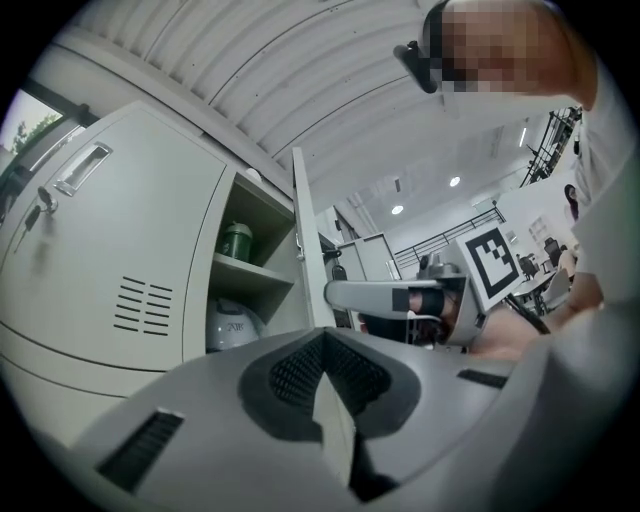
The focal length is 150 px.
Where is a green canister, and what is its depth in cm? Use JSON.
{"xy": [235, 242], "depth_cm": 37.0}
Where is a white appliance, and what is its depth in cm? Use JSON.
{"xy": [233, 324], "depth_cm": 32.7}
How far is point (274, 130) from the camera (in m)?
1.00
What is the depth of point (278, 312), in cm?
45.0
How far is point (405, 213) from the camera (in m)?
5.41
